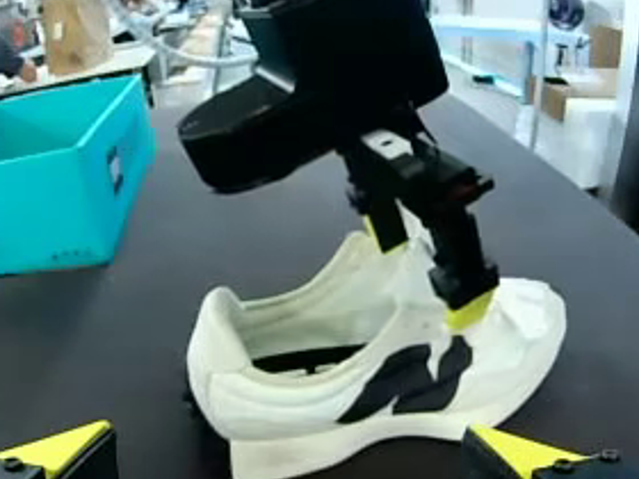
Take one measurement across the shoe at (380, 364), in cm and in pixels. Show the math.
Actual size: about 13.4 cm
Opposite edges: (352, 236), (397, 437)
Size in pixels = sqrt((397 - 352)^2 + (437 - 236)^2) = 206 px
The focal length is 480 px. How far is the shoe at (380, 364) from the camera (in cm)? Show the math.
Depth = focal length * actual size / size in pixels = 480 * 13.4 / 206 = 31.2 cm
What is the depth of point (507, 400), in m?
0.29
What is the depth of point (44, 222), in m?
0.48
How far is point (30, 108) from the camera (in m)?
0.74
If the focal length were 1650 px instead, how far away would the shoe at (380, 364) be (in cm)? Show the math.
Depth = focal length * actual size / size in pixels = 1650 * 13.4 / 206 = 107.3 cm
